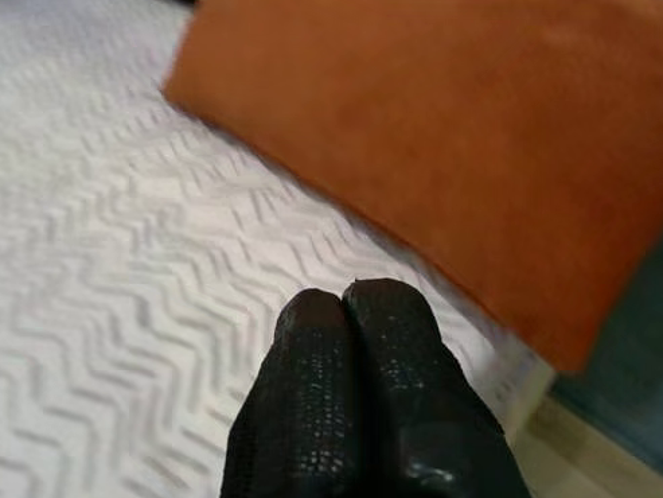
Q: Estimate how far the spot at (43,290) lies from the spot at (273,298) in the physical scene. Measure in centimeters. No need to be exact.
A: My estimate is 17 cm.
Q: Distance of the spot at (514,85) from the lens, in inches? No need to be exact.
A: The depth is 14 in.
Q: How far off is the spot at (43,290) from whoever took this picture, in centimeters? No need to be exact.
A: About 38 cm.
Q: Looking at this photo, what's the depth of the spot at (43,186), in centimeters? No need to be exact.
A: About 47 cm.
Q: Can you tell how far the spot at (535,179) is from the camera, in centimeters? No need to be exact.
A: The camera is 35 cm from the spot at (535,179).
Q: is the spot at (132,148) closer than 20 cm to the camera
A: No.
